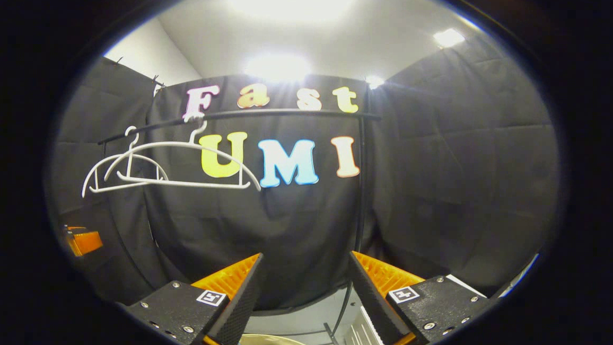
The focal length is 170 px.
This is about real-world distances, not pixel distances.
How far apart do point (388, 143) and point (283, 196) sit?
76.7cm

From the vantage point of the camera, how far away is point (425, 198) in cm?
69.3

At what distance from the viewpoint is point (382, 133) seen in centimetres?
106.9

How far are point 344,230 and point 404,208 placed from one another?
40.7cm

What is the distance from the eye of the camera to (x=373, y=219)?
41.54 inches

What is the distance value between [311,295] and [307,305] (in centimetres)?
13.1

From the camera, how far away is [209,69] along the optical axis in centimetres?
197.4

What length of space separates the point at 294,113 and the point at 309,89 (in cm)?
92.0

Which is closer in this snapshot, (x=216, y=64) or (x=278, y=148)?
(x=278, y=148)

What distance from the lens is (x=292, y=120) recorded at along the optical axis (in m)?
1.04

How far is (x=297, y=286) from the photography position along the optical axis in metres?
0.84

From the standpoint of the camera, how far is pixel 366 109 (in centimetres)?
116.3

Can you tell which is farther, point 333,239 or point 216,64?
point 216,64

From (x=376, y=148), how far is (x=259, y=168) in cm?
77.2

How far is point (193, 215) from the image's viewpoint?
0.77m

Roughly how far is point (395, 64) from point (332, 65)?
112.7 cm

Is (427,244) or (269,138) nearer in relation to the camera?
(427,244)

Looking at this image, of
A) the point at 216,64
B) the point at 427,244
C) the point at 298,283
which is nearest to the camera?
the point at 427,244

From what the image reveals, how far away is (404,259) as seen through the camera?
723 mm

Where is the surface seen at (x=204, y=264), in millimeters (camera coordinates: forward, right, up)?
(732, -609, -616)

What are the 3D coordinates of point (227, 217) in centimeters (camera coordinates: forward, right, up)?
(82.0, -42.9, -27.4)

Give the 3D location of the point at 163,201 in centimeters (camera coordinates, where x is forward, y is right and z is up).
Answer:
(71.7, -84.7, -18.2)

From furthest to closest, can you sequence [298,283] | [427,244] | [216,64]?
[216,64], [298,283], [427,244]
